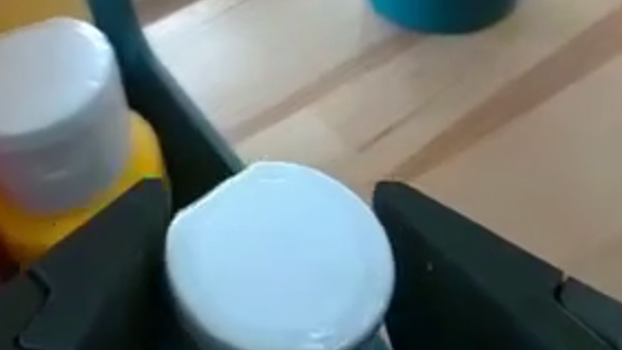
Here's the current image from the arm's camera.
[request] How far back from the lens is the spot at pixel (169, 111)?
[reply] 17.2 centimeters
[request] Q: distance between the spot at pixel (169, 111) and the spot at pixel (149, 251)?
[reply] 8.9 centimeters
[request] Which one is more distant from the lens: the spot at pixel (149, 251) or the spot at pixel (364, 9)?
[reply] the spot at pixel (364, 9)
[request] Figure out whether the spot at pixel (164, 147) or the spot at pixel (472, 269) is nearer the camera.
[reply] the spot at pixel (472, 269)
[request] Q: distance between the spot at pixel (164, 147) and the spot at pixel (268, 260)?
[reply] 9.3 centimeters
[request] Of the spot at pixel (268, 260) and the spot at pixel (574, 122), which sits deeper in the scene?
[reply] the spot at pixel (574, 122)
